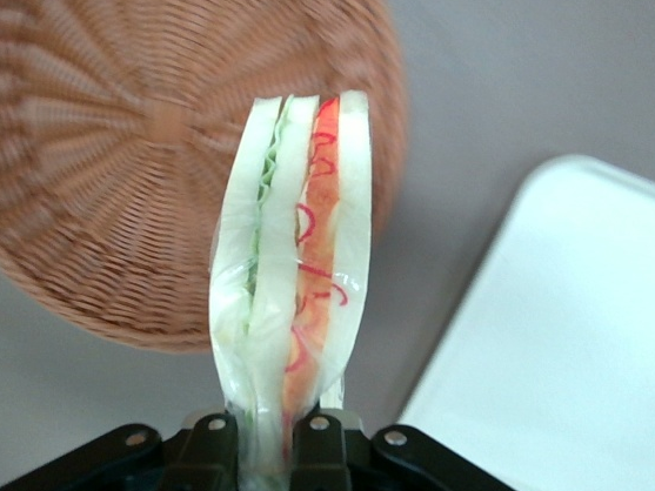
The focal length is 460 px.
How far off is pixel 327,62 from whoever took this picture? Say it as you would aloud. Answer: Twenty-eight centimetres
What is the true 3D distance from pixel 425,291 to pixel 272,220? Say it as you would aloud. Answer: Twenty-one centimetres
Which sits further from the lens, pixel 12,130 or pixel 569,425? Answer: Pixel 569,425
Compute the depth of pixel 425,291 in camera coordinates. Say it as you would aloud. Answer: Thirty-three centimetres
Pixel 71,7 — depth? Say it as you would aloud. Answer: Twenty-eight centimetres
